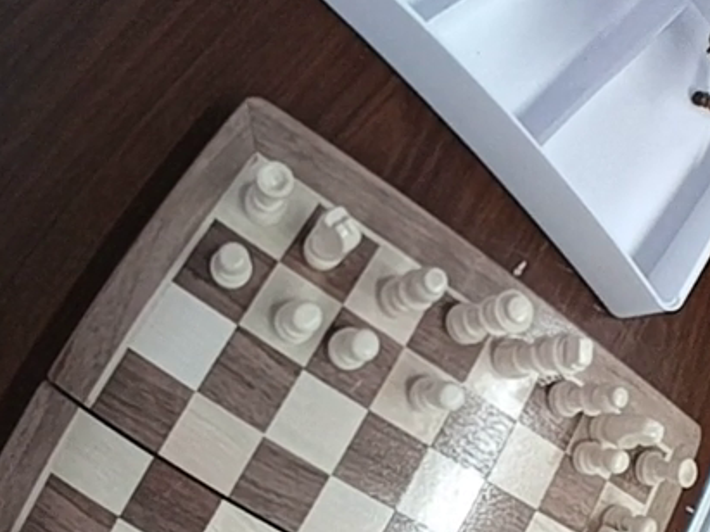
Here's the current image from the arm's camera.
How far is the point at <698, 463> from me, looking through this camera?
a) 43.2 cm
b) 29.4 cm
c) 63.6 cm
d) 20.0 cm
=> b
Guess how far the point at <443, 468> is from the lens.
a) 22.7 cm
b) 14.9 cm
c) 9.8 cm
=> a
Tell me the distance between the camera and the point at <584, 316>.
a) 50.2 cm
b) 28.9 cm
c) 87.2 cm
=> b
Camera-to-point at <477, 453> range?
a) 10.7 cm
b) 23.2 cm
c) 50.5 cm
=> b
